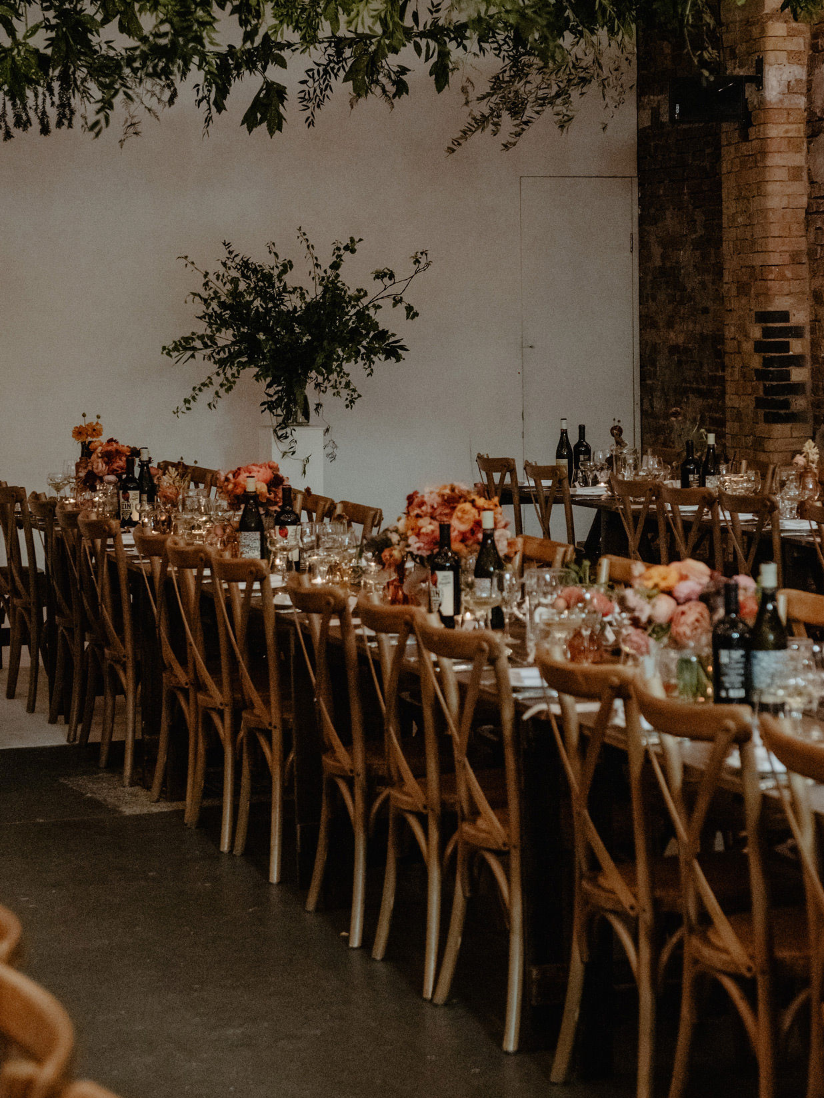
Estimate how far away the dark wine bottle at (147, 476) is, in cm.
785.2
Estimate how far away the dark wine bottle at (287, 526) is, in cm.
655.1
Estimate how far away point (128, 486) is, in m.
7.812
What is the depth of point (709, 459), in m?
8.852
